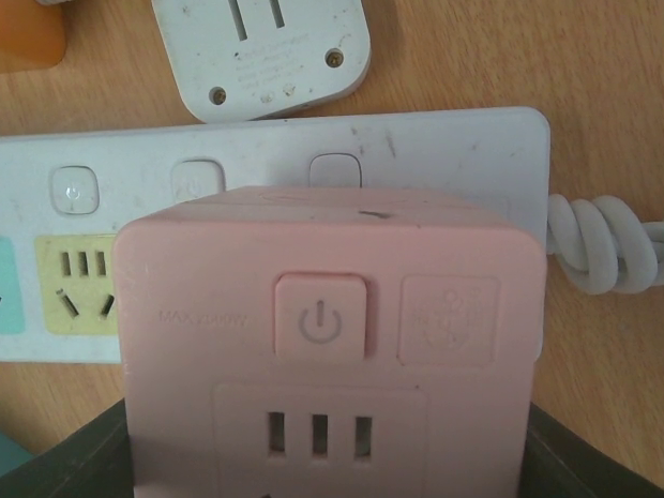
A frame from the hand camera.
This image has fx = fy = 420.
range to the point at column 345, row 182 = 12 centimetres
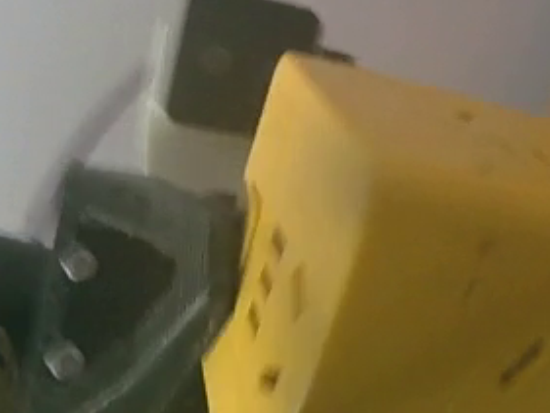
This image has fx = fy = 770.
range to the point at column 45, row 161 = 65 centimetres
